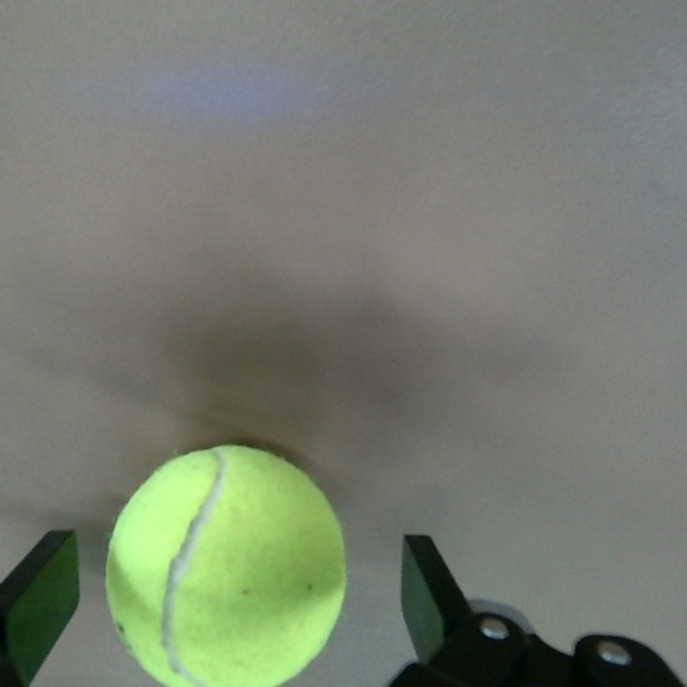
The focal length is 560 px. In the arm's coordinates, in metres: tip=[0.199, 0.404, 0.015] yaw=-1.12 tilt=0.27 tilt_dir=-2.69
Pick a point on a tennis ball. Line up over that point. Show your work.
Tennis ball: pixel (228, 566)
Where the gripper would land: (244, 547)
Error right in the picture ~ -0.003 m
Error up in the picture ~ 0.009 m (measured parallel to the ground, though from here the point appears below the landing spot)
Picture right, in the arm's axes = (cos(yaw), sin(yaw)) = (cos(-1.12), sin(-1.12)) = (0.436, -0.900)
Picture up, in the arm's axes = (-sin(yaw), cos(yaw)) = (0.900, 0.436)
Move = error right * picture right + error up * picture up = -0.003 * (0.436, -0.900) + 0.009 * (0.900, 0.436) = (0.007, 0.007) m
Target = tip + move = (0.199, 0.404) + (0.007, 0.007) = (0.206, 0.411) m
Length of the move = sqrt(0.007**2 + 0.007**2) = 0.010 m
Lined up already (within 0.02 m)? 0.010 < 0.02, so yes
